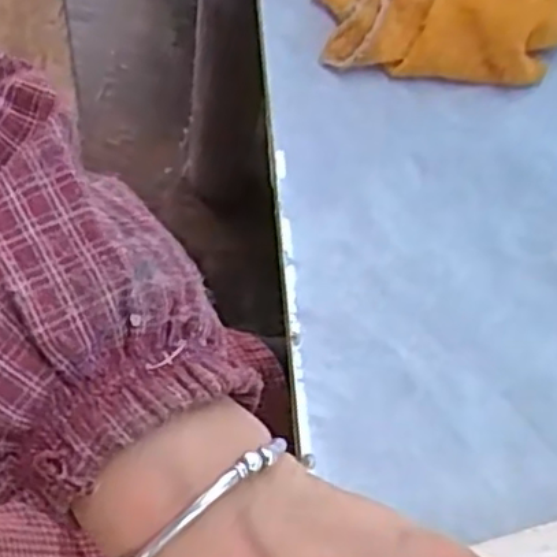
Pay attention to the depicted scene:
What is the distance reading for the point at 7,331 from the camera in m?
0.185

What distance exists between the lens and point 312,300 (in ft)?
1.230

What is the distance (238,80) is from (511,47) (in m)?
0.597

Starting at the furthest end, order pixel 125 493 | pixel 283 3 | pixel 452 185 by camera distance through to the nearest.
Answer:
pixel 283 3 > pixel 452 185 > pixel 125 493

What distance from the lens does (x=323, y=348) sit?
1.200ft

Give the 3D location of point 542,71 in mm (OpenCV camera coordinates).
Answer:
(130, -101, 439)

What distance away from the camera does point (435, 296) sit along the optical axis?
387 mm

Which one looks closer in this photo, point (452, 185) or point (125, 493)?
point (125, 493)

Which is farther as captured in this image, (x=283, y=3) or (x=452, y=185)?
(x=283, y=3)

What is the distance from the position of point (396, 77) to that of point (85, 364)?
0.293m

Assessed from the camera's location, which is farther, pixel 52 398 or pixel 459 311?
pixel 459 311

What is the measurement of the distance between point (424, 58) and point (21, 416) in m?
0.309

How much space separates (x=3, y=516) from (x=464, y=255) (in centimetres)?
25.1

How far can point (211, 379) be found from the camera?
202 millimetres

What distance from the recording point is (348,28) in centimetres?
43.3

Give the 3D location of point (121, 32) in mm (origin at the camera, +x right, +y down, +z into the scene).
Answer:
(-262, -402, 1375)

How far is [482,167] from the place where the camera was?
0.414 m

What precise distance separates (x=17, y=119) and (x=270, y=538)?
13.1 centimetres

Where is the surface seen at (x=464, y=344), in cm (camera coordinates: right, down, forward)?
(8.3, 3.1, 37.8)

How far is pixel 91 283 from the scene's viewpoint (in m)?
0.191

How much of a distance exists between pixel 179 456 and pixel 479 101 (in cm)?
30.0

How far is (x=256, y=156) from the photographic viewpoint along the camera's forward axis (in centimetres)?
109.1

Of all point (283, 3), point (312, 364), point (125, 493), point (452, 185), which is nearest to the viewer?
point (125, 493)
